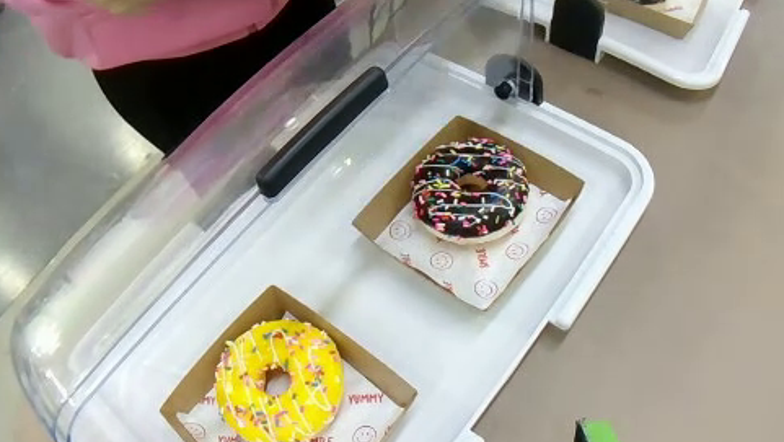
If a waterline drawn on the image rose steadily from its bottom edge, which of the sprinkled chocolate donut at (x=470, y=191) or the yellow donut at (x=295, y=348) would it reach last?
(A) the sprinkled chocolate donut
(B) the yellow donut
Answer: (A) the sprinkled chocolate donut
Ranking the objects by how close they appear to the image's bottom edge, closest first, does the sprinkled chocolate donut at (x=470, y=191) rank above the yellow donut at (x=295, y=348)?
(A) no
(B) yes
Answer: (A) no
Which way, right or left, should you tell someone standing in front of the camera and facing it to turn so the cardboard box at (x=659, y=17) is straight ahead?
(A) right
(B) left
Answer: (B) left
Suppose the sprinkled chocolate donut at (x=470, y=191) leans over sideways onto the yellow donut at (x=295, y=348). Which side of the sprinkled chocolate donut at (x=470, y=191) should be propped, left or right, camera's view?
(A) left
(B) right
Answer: (A) left
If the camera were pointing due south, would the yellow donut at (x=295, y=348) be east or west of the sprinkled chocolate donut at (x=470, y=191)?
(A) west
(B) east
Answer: (B) east
